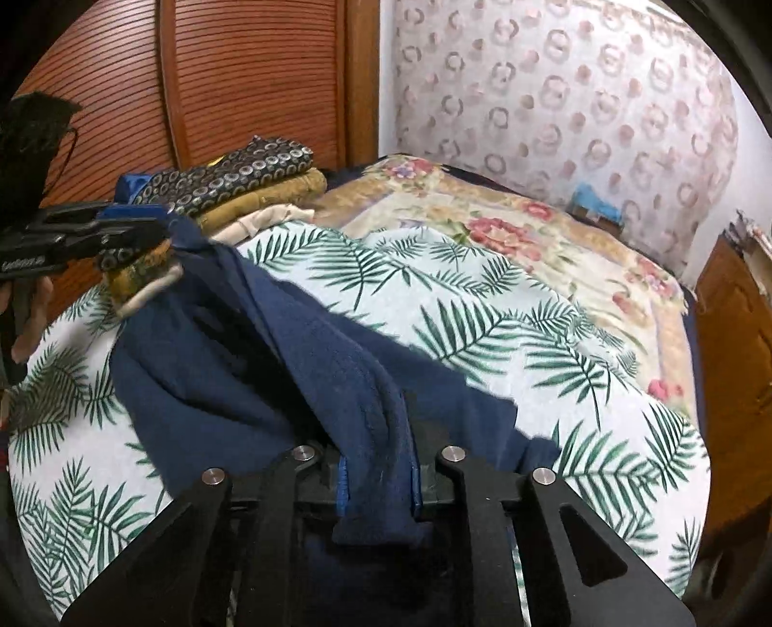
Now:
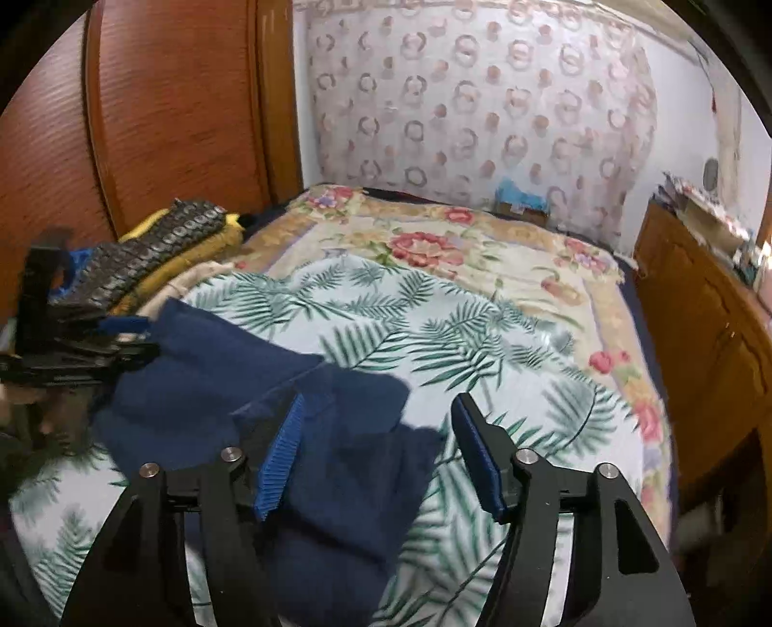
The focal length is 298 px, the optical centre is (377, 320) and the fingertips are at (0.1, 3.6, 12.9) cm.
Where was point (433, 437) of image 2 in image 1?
[552, 448]
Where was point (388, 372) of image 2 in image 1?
[499, 364]
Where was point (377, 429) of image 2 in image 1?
[492, 435]
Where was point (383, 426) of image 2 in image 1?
[499, 433]
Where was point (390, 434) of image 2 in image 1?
[504, 442]
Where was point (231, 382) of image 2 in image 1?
[302, 358]
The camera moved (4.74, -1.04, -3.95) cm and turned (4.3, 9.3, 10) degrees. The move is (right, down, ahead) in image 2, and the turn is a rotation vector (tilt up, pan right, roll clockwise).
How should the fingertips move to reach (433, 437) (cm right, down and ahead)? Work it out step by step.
In image 1: (552, 448)
Lens distortion: too large to triangulate
Depth by eye ≈ 18.2 cm
Right of the camera ≈ 3.7 cm
Down from the camera ≈ 7.7 cm
Offset = (right, down, depth) - fingertips = (3.7, 7.7, 18.2) - (0.1, 3.6, 12.9) = (3.6, 4.1, 5.3) cm
Is that point where the fingertips would close? no
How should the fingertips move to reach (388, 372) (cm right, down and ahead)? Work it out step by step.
In image 1: (499, 364)
Lens distortion: too large to triangulate
Depth by eye ≈ 23.5 cm
Right of the camera = (x - centre x) * depth / focal length = (388 - 377) * 23.5 / 298 = 0.9 cm
Down from the camera = (y - centre y) * depth / focal length = (372 - 320) * 23.5 / 298 = 4.1 cm
Offset = (right, down, depth) - fingertips = (0.9, 4.1, 23.5) - (0.1, 3.6, 12.9) = (0.8, 0.5, 10.6) cm
Is that point where the fingertips would close? no
